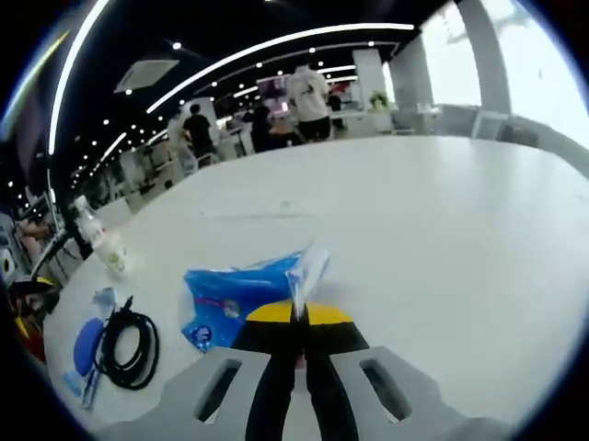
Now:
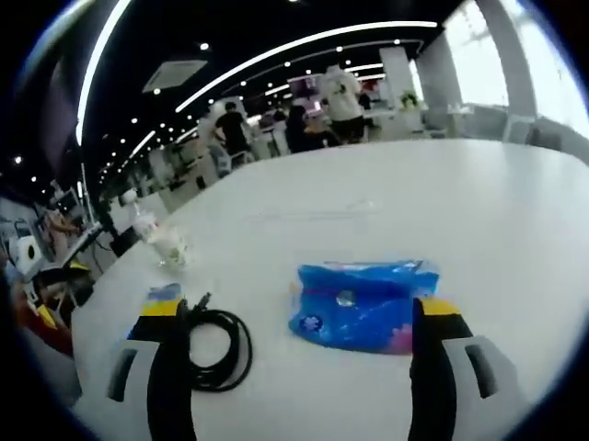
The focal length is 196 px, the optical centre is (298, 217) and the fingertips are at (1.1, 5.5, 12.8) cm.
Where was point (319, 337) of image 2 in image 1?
[207, 349]
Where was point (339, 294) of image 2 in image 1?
[224, 303]
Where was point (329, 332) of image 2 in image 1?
[216, 344]
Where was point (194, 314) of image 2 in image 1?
[119, 316]
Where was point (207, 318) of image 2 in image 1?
[130, 320]
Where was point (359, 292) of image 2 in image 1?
[244, 300]
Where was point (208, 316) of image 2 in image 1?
[130, 318]
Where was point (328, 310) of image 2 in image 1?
[217, 321]
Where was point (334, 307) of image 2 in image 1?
[222, 317]
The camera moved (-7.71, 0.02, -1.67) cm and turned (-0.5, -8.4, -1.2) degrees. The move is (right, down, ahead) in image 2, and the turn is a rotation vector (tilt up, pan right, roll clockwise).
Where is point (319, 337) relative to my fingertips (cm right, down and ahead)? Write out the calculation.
Match in image 1: (207, 349)
Lens distortion: too large to triangulate
Depth ~ 15.0 cm
Right of the camera ~ 1.9 cm
Down from the camera ~ 10.8 cm
From the fingertips = (right, down, depth) - fingertips = (1.9, 10.8, 15.0) - (1.1, 5.5, 12.8) = (0.8, 5.3, 2.2) cm
Would the fingertips close on that exact spot? no
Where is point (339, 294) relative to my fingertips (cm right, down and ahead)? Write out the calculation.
Match in image 1: (224, 303)
Lens distortion: too large to triangulate
Depth ~ 16.7 cm
Right of the camera ~ 3.8 cm
Down from the camera ~ 7.1 cm
From the fingertips = (right, down, depth) - fingertips = (3.8, 7.1, 16.7) - (1.1, 5.5, 12.8) = (2.7, 1.6, 3.9) cm
Would the fingertips close on that exact spot? no
